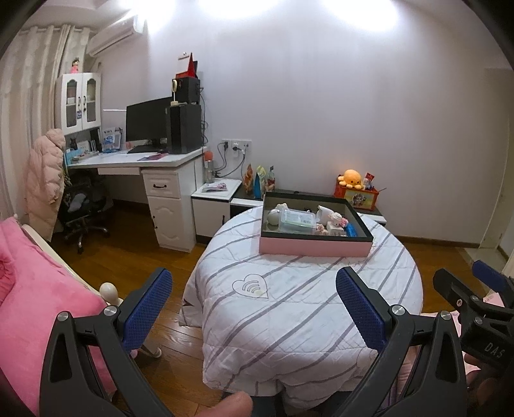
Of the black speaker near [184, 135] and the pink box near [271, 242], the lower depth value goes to the pink box.
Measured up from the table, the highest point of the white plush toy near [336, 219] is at 5 centimetres.
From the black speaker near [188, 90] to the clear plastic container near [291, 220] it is 127 centimetres.
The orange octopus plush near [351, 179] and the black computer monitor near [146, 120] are 176 centimetres apart.
